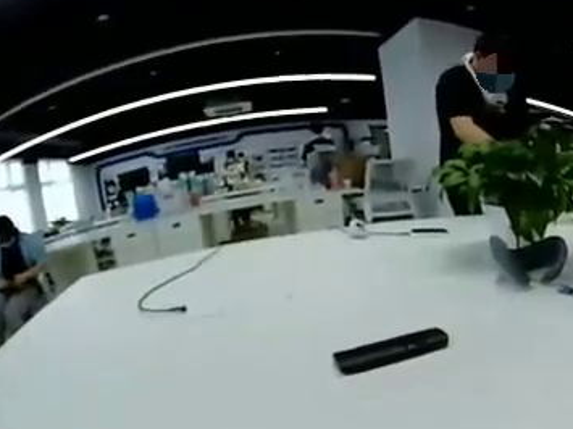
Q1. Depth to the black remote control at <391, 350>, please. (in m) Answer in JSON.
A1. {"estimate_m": 0.367}

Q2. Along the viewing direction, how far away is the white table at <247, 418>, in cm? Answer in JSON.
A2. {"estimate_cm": 29.7}

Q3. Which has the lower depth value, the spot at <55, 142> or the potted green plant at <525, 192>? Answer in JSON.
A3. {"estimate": "potted green plant at <525, 192>"}

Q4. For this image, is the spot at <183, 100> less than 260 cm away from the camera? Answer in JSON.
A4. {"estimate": false}

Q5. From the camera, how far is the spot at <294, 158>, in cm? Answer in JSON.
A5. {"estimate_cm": 548.5}

